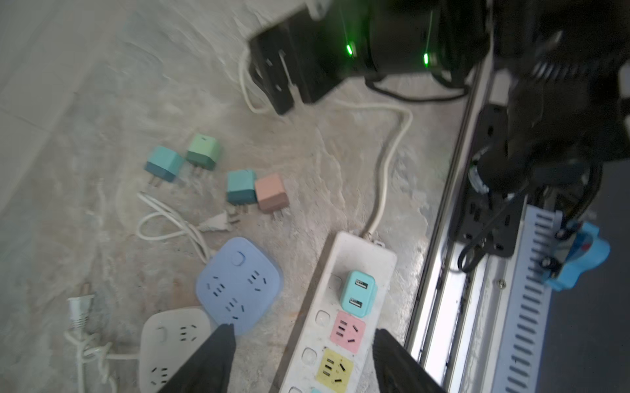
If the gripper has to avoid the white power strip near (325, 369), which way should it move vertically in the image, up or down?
Up.
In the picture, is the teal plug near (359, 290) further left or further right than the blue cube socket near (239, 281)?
Right.
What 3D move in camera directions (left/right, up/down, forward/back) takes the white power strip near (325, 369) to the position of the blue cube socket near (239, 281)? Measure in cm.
10.8 cm to the left, then 8.2 cm up, then 3.6 cm forward.
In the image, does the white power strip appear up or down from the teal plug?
Down.
